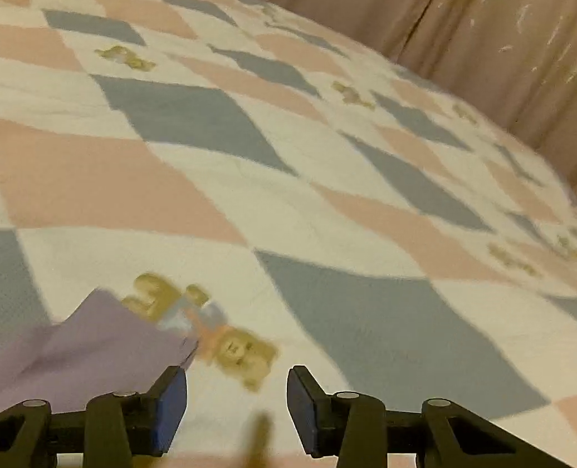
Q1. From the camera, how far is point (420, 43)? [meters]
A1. Around 1.375 meters.

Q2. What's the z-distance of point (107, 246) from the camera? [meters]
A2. That's 0.208 meters.

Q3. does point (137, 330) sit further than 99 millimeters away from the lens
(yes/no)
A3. yes

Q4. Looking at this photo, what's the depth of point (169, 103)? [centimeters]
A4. 36.7 centimeters, roughly.

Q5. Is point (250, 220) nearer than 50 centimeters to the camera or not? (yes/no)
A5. yes

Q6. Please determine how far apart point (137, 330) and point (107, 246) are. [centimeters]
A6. approx 6.3 centimeters

